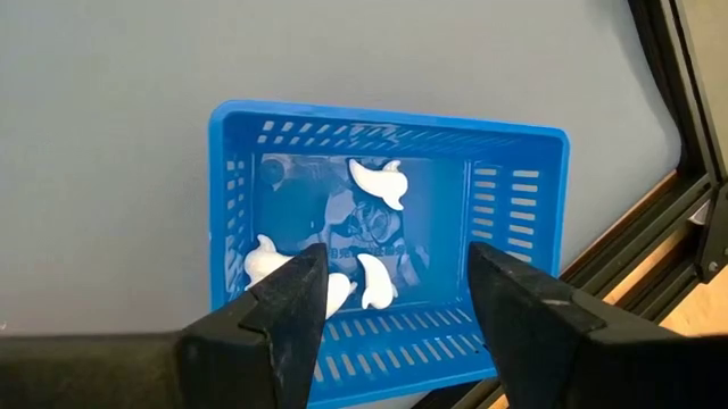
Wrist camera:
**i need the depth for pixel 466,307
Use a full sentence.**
Along the camera's viewing axis, pixel 466,307 is 218 millimeters out.

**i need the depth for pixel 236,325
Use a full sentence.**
Along the camera's viewing axis, pixel 236,325 is 61 millimeters out.

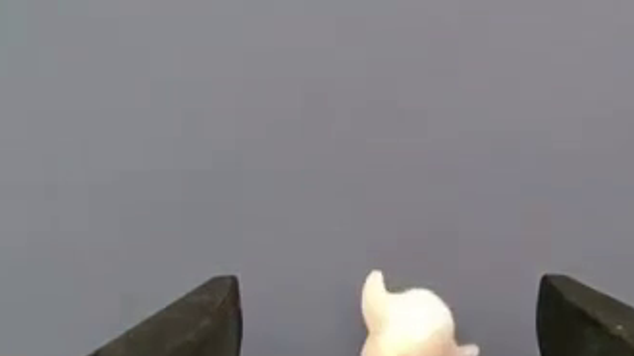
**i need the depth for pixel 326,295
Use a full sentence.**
Along the camera's viewing axis, pixel 326,295 is 131 millimeters out.

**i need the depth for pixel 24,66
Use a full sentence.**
Along the camera's viewing axis, pixel 24,66 is 160 millimeters out.

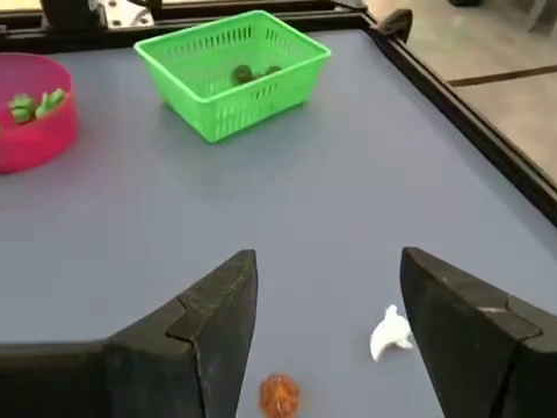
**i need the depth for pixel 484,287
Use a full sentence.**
Along the camera's viewing axis, pixel 484,287 is 77 millimeters out.

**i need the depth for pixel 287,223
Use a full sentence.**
Along the camera's viewing axis, pixel 287,223 is 297 millimeters out.

